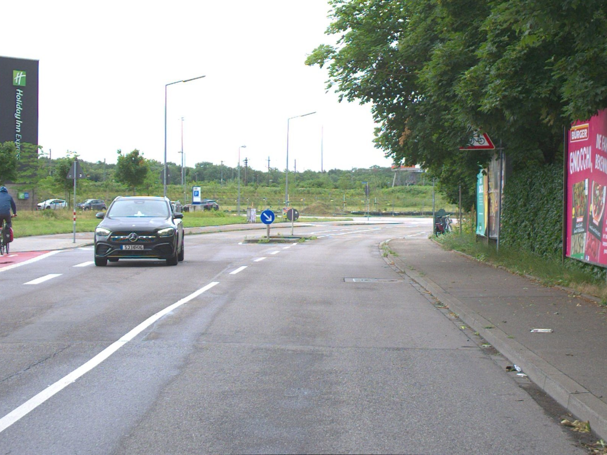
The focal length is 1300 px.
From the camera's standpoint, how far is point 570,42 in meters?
16.7

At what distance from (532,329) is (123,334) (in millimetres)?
4544

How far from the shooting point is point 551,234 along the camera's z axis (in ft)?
86.8

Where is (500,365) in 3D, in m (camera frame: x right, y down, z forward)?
(1.83, 1.28, 12.07)

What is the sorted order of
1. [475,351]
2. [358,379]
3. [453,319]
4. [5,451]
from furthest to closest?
1. [453,319]
2. [475,351]
3. [358,379]
4. [5,451]

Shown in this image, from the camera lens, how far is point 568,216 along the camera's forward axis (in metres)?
25.0

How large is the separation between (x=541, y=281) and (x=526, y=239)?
7260 mm

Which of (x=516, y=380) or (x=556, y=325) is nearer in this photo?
(x=516, y=380)

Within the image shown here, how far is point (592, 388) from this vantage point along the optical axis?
988 cm

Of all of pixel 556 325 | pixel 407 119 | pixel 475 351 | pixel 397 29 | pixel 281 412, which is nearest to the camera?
pixel 281 412

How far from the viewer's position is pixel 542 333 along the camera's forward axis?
13942 mm

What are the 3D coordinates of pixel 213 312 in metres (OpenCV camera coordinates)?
(-1.15, 1.07, 16.51)

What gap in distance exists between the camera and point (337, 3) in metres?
28.5

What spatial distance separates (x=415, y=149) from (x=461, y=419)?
22321 mm

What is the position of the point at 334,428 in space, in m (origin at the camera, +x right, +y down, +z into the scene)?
(0.20, 1.32, 8.61)

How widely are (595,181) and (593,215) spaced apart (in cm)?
62

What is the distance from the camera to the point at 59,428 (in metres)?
8.54

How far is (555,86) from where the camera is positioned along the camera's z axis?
16800 millimetres

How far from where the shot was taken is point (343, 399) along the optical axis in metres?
9.81

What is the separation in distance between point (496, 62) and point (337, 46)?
36.7 feet

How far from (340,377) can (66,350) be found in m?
2.95

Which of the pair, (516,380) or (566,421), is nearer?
(566,421)

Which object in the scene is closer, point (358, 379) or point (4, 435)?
point (4, 435)
